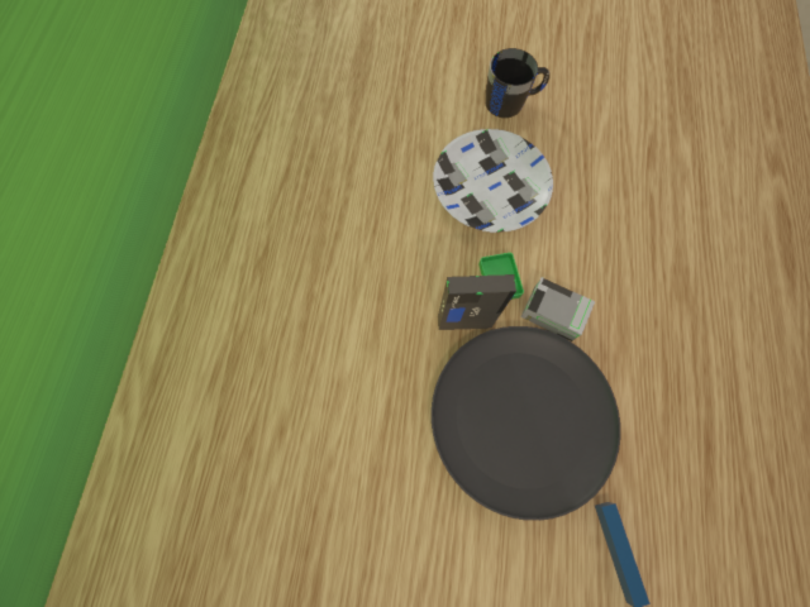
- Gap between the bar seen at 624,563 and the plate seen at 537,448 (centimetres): 1.2 cm
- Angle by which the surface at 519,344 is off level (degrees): 20°
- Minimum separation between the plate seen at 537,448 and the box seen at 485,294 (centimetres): 0.6 cm
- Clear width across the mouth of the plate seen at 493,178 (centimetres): 17.0 cm
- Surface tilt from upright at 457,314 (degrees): 0°
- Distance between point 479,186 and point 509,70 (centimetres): 20.4 cm
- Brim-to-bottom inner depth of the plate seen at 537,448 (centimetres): 1.5 cm
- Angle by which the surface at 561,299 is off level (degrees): 0°
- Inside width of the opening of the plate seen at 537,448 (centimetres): 23.3 cm
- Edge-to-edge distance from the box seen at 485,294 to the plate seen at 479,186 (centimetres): 12.0 cm
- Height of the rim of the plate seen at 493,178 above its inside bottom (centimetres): 1.2 cm
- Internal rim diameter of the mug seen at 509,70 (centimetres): 6.9 cm
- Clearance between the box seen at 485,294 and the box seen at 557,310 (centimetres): 4.2 cm
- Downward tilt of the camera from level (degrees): 71°
